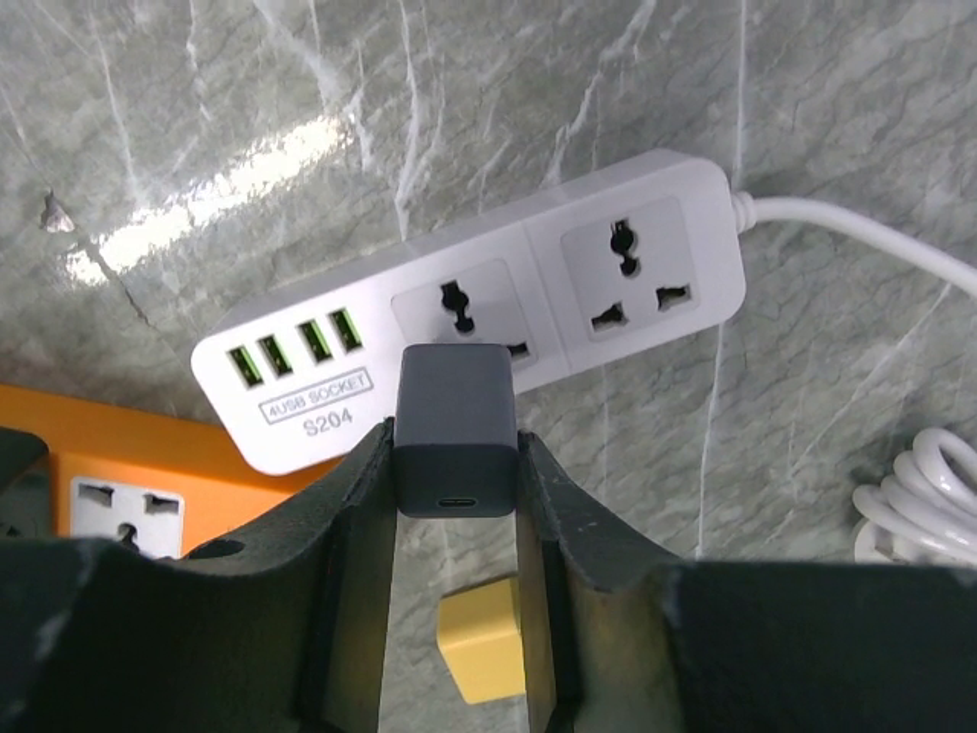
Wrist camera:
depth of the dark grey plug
Approximately 0.132m
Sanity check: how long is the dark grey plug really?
Approximately 0.041m
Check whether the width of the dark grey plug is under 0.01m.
No
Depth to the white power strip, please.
Approximately 0.169m
